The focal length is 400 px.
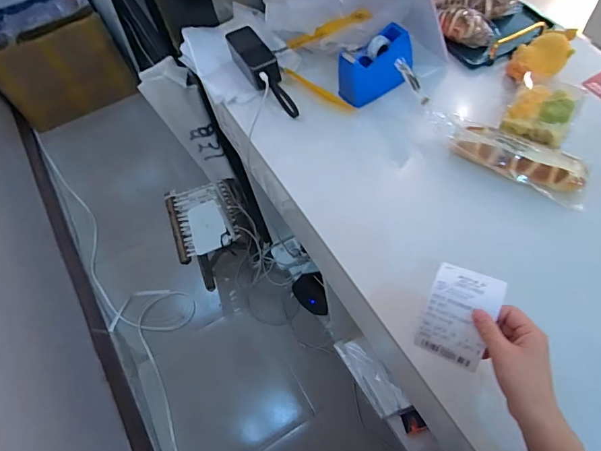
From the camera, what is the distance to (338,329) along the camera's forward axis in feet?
4.16

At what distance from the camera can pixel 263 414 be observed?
134.2 centimetres

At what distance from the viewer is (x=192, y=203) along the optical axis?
58.40 inches

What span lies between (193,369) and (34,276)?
561mm

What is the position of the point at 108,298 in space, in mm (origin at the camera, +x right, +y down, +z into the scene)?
(-706, 285, 1583)

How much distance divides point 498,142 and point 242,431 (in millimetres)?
1205

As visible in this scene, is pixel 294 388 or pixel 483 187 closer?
pixel 483 187

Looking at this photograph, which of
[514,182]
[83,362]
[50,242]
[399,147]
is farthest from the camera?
[50,242]

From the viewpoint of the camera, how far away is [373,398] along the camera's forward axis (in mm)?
1169

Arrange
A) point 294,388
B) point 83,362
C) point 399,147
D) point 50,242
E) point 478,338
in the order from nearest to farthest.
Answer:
point 478,338, point 399,147, point 83,362, point 294,388, point 50,242

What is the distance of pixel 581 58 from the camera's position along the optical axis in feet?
2.52

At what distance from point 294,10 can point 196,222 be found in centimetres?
88.2

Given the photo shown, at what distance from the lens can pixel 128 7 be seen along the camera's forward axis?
198.5 centimetres

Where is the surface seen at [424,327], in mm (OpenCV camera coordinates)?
(145, 119, 442)

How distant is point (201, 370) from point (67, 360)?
421 millimetres

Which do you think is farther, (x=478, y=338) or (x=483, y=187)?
(x=483, y=187)

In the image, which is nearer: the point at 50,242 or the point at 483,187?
the point at 483,187

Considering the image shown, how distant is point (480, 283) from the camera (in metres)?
0.43

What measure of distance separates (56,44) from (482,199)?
1.97 m

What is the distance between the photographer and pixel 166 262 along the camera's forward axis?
172.9 cm

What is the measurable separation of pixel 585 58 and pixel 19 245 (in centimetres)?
159.6

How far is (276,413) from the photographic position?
52.55 inches

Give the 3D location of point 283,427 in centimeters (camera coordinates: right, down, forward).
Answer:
(-5.3, 68.4, 131.5)
